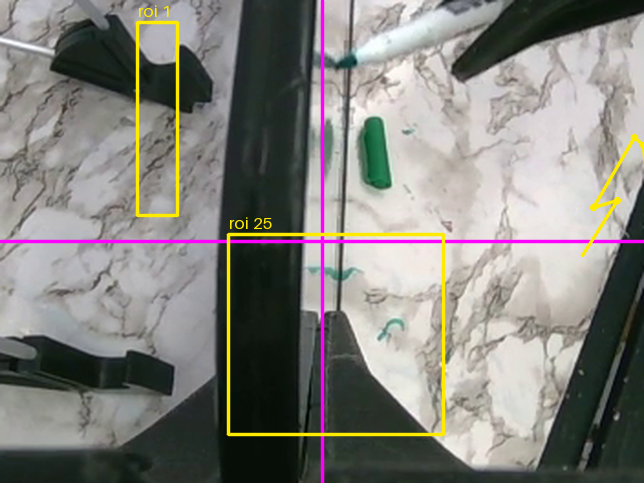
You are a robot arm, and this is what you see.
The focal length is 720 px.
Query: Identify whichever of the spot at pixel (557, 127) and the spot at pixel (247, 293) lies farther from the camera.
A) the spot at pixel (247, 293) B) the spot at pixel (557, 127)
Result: B) the spot at pixel (557, 127)
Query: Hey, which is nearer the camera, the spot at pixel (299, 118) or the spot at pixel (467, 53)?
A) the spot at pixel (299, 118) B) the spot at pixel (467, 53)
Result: A) the spot at pixel (299, 118)
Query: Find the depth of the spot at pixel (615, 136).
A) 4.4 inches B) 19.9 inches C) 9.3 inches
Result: B) 19.9 inches
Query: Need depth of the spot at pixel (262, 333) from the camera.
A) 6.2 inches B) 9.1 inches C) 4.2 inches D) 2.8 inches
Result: D) 2.8 inches
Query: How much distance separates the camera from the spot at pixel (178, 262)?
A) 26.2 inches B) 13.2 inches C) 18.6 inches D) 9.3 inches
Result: B) 13.2 inches
